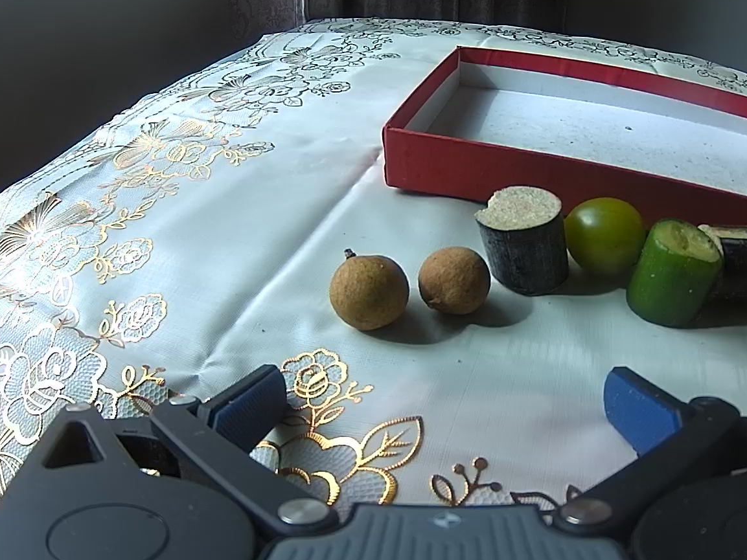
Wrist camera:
Is the horizontal gap from the dark cut cylinder at (522, 222) to the right edge bigger than half the image width?
no
If you swept your gaze across the photo from one side edge to the other, which edge, left or right, should you start from to reach the green tomato at (605, 234) as late as possible?
left
